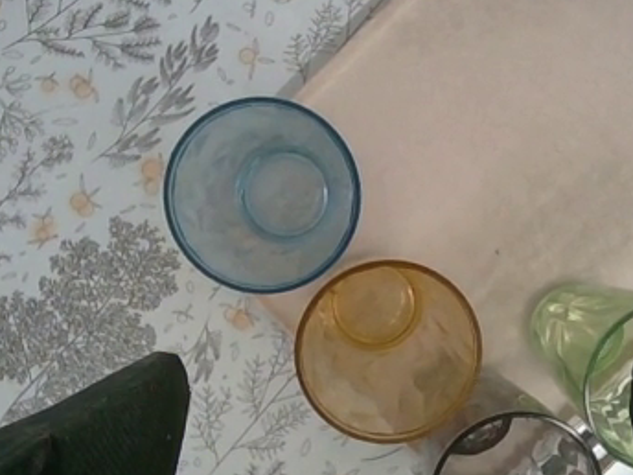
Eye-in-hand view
Q1. fingertips to the pale pink tray at [604, 92], forward component along the tool axis only? I need it in m. Number only.
A1. 0.302

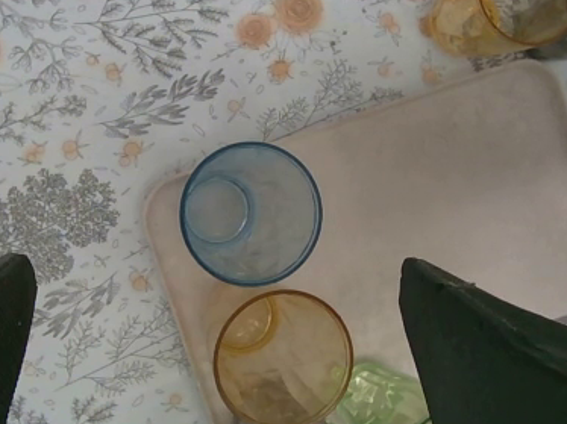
Q2. fingertips to the pale pink tray at [463, 176], forward component along the tool axis only? I need it in m. Number only.
A2. 0.261

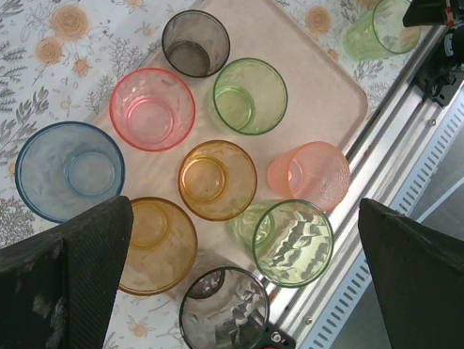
Q3. fingertips to the tray at [326, 111], forward component along the tool axis only? I need it in m. Number only.
A3. 0.303

